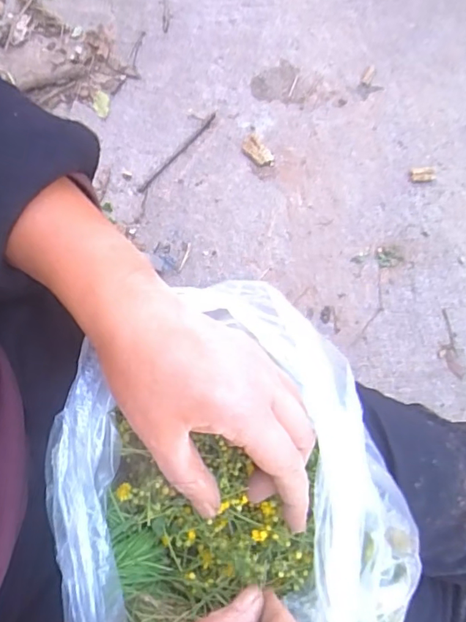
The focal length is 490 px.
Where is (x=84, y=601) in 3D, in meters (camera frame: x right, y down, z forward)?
(-0.072, 0.140, 0.236)

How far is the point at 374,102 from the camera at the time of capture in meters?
0.887

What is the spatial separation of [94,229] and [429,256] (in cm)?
62.5

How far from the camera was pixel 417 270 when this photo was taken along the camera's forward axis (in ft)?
2.443

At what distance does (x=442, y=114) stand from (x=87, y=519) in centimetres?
89.3

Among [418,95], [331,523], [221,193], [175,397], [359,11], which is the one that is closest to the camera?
[175,397]

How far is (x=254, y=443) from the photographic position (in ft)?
0.780

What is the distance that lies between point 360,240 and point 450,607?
1.690ft

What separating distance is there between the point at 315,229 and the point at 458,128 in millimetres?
334

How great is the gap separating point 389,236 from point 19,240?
63.5 cm

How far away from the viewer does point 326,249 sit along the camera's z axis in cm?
76.6

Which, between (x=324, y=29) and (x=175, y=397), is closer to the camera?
(x=175, y=397)

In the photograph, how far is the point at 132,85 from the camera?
90.1cm

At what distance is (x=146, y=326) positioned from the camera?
0.237 metres

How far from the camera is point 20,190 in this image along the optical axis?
246 millimetres

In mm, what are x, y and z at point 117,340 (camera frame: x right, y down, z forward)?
(-56, 14, 235)

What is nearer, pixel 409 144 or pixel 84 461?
pixel 84 461

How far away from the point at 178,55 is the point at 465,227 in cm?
61.9

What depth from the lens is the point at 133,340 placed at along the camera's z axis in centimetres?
23.3

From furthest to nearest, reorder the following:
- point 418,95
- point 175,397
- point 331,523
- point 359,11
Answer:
point 359,11, point 418,95, point 331,523, point 175,397

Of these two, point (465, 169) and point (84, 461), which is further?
point (465, 169)

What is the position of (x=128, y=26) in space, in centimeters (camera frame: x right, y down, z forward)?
(-20.3, -55.5, 95.5)

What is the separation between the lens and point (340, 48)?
0.946 meters
